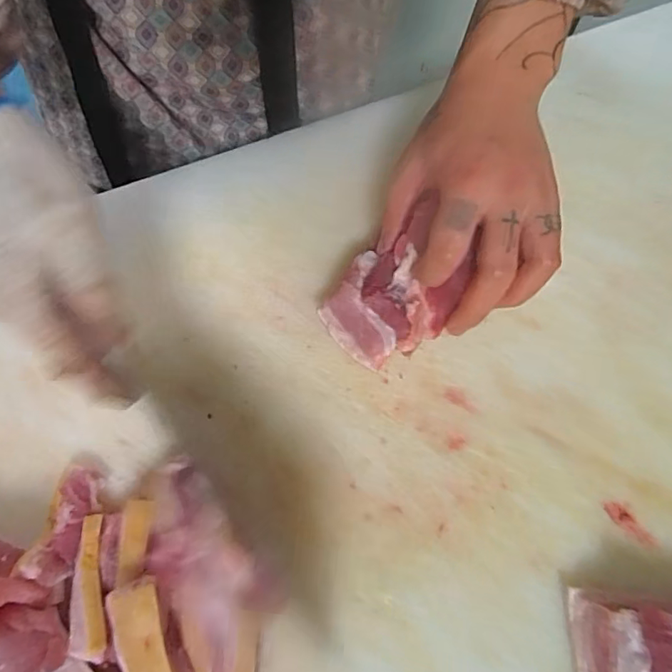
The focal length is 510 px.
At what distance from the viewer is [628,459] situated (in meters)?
0.351

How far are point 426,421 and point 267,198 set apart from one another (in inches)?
9.03

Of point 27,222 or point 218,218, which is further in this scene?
point 218,218

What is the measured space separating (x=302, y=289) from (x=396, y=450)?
0.132 m

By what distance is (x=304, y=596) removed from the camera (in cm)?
29.7

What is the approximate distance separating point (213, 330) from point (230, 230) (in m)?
0.096

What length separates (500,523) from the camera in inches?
12.82

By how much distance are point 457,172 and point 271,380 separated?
179 mm

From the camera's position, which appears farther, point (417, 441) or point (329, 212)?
point (329, 212)

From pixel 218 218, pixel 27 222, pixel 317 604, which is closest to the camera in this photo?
pixel 27 222

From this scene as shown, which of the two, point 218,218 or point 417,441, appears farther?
point 218,218

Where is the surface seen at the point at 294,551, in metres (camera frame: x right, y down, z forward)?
(-0.026, 0.122, 0.306)

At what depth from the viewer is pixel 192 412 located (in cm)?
33.6

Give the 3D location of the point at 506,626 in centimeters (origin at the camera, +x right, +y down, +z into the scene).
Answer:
(8.9, 15.4, 30.1)

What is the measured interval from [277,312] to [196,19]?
0.858 feet

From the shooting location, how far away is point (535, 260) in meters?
0.321

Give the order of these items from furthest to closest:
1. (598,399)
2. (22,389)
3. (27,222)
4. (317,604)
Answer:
(598,399) > (22,389) > (317,604) > (27,222)

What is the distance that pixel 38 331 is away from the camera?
0.238 metres

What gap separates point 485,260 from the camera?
31.6cm

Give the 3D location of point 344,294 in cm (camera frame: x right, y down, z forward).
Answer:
(0.3, -2.9, 34.7)

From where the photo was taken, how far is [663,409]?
0.366 meters

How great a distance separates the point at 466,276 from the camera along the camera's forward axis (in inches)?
13.11

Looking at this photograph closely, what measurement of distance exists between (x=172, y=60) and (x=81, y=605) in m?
0.399
